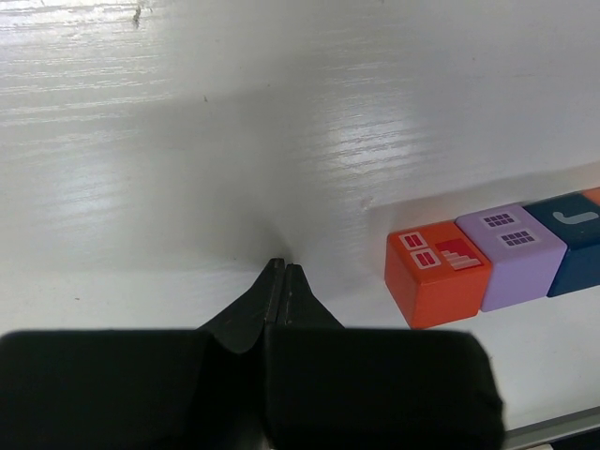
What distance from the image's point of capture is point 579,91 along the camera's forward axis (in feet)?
0.427

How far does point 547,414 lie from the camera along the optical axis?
12.77 inches

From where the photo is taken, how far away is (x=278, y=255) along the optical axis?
147 millimetres

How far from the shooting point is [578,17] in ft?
0.375

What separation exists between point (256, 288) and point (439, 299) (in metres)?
0.070

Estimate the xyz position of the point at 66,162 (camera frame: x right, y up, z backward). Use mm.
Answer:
(-69, 19, -108)

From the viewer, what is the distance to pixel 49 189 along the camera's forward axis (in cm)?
11.1

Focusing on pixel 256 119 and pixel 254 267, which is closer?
pixel 256 119

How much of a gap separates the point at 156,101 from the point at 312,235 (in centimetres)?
7.2

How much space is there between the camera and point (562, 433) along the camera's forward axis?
349mm

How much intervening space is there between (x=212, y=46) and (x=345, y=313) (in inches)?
5.04

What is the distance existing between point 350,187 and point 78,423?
11.5cm

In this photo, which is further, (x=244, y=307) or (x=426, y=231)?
(x=426, y=231)

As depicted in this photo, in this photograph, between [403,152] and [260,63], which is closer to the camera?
[260,63]

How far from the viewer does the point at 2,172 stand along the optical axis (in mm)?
106

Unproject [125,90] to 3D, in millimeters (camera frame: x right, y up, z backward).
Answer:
(-48, 38, -100)

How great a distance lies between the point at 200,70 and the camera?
101 mm
